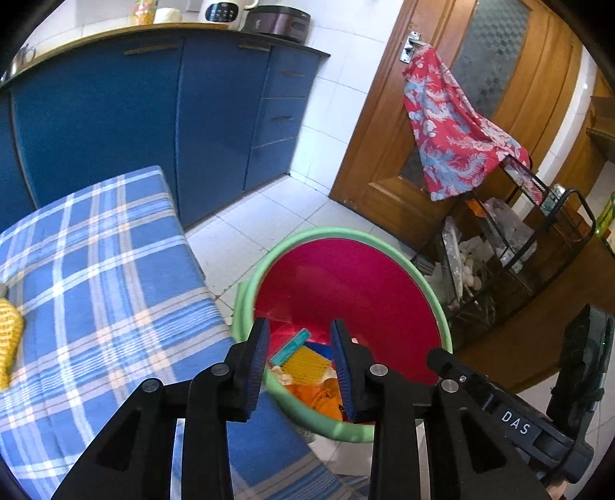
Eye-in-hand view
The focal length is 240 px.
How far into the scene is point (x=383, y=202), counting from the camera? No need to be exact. 46 inches
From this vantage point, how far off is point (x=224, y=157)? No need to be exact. 33 inches
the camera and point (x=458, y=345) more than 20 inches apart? Yep
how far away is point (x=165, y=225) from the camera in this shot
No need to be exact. 9 inches
